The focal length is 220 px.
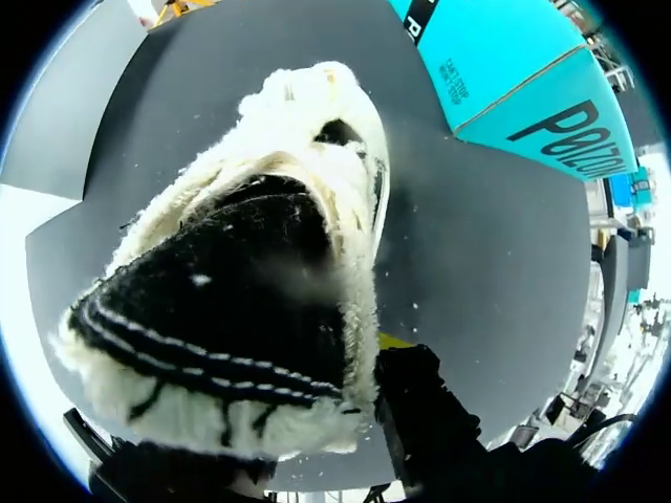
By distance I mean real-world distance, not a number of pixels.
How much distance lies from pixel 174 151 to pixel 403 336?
0.232 meters

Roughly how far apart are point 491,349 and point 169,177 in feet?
1.074

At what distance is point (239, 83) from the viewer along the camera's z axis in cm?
13.6

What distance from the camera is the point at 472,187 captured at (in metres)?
0.160

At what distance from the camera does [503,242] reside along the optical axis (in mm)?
165

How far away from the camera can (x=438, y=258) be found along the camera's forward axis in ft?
0.510

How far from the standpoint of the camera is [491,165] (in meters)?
0.164

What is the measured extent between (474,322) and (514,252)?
0.270ft

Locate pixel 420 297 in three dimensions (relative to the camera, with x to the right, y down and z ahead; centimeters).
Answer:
(6.2, 3.5, 15.4)

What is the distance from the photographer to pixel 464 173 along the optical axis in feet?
0.523

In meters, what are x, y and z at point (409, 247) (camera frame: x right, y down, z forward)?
(0.052, -0.001, 0.152)

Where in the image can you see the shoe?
(263, 262)

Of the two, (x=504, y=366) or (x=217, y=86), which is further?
(x=504, y=366)

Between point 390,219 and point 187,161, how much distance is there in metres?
0.160

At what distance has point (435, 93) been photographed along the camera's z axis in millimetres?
157

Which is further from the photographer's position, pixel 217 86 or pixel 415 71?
pixel 415 71

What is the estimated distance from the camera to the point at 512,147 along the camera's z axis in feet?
0.503
